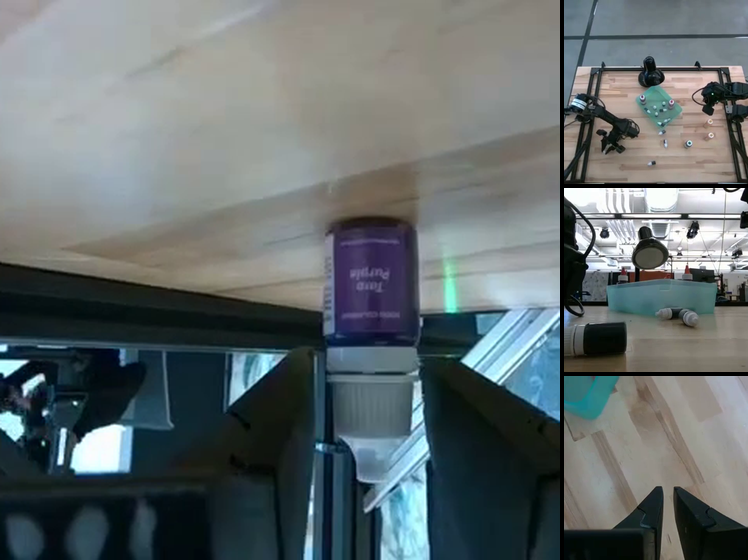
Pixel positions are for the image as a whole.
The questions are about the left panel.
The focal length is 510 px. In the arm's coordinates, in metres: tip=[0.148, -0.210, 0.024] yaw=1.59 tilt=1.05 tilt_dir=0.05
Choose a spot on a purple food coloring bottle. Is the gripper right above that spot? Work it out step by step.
Purple food coloring bottle: at (371, 281)
Where the gripper would land: (367, 249)
Error right in the picture ≈ -0.002 m
Error up in the picture ≈ 0.020 m, ignoring height (the point only appears below the landing spot because of the viewpoint)
Picture right, in the arm's axes = (cos(yaw), sin(yaw)) = (cos(1.59), sin(1.59)) = (-0.019, 1.000)
Picture up, in the arm's axes = (-sin(yaw), cos(yaw)) = (-1.000, -0.019)
Move = error right * picture right + error up * picture up = -0.002 * (-0.019, 1.000) + 0.020 * (-1.000, -0.019) = (-0.020, -0.002) m
Target = tip + move = (0.148, -0.210) + (-0.020, -0.002) = (0.128, -0.212) m
Length of the move = sqrt((-0.020)^2 + (-0.002)^2) = 0.02010 m
Lined up (within 0.02 m)? 0.02010 >= 0.02, so no
